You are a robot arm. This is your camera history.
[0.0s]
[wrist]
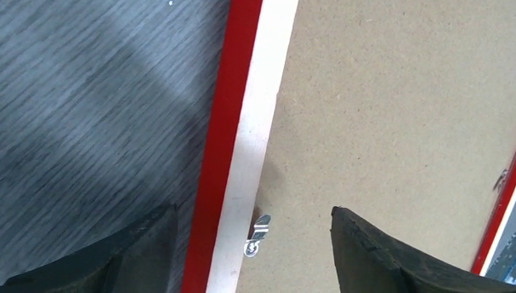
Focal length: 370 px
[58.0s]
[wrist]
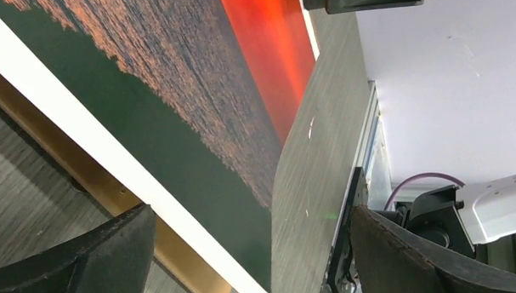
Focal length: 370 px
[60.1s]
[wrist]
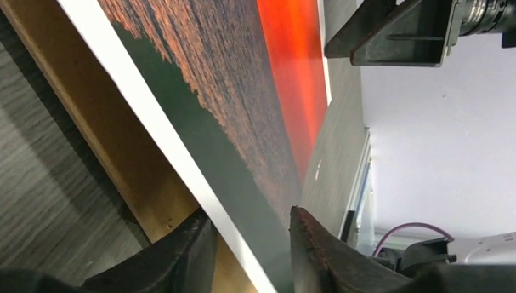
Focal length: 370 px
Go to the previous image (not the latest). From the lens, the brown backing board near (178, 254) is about 20 cm away.
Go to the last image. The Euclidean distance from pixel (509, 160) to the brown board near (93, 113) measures 73 cm.
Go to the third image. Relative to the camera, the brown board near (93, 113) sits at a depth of 12 cm.
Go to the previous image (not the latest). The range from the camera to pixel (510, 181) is 41 cm.
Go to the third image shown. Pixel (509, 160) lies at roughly 65 cm from the camera.
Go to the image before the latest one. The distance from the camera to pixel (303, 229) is 37 cm.
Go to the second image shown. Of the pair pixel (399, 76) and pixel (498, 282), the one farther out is pixel (399, 76).
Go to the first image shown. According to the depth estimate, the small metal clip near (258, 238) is 17 cm from the camera.
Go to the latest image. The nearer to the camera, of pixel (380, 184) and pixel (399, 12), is pixel (399, 12).
